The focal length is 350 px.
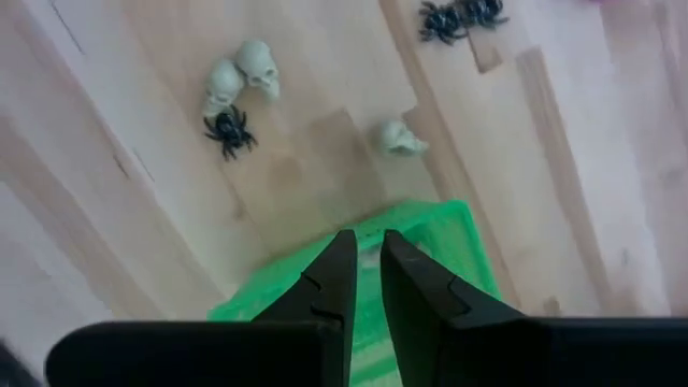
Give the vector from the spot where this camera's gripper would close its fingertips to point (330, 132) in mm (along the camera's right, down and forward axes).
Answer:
(-18, -56, 113)

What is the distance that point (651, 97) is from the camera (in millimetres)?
239

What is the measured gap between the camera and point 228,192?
0.737ft

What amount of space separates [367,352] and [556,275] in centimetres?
15.5

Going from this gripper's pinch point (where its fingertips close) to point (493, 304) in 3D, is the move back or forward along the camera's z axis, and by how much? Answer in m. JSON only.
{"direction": "back", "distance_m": 0.045}

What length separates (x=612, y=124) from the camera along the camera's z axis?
0.241m

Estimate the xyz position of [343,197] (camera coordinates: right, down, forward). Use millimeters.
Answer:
(1, 4, 233)

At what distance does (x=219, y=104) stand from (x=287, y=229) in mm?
89

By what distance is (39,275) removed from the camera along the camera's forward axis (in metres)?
0.224

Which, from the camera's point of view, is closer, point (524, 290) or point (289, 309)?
point (289, 309)

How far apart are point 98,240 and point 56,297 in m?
0.050

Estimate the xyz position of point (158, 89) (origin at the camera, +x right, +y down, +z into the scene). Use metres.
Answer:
(-0.108, -0.060, 0.206)

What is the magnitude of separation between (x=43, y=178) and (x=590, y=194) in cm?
36.4

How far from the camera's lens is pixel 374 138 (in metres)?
0.226

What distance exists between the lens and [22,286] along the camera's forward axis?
22.4cm

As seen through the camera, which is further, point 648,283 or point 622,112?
point 648,283

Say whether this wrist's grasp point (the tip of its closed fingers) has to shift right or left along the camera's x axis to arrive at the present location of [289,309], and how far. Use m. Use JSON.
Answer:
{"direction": "left", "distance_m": 0.020}

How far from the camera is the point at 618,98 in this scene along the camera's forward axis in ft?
0.778

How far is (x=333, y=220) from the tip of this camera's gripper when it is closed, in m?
0.128

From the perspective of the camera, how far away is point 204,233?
229 mm

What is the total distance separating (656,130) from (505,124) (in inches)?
4.49

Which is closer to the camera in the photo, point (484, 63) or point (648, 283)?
point (484, 63)

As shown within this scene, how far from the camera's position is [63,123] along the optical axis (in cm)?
20.4

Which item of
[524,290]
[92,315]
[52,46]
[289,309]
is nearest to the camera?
[289,309]

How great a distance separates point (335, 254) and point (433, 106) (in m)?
0.167

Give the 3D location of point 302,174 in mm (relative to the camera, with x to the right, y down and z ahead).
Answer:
(-26, -11, 227)

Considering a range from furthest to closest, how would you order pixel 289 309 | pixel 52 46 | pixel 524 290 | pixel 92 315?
1. pixel 524 290
2. pixel 92 315
3. pixel 52 46
4. pixel 289 309
